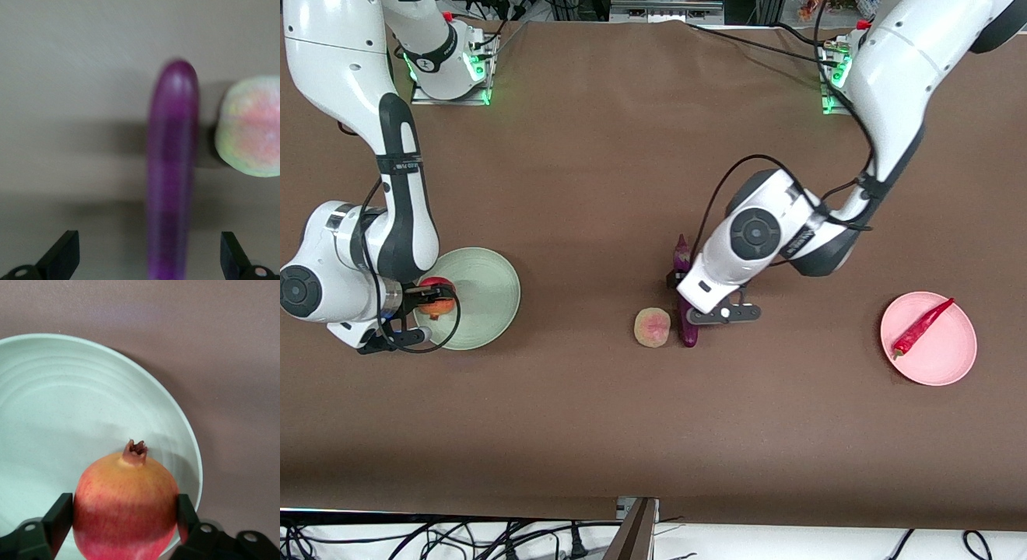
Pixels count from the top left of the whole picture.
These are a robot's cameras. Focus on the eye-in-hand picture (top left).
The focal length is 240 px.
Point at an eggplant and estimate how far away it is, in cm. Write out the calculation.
Position in the image: (172, 174)
Edge pixels: (147, 174), (193, 177)
Size in the image = sqrt((193 - 147)**2 + (177 - 174)**2) = 46 px
Physical size ~ 3.6 cm
Depth = focal length * physical size / size in the image = 240 * 3.6 / 46 = 18.8 cm
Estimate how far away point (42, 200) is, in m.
0.213
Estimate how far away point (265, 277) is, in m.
0.100
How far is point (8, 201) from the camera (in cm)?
21.0
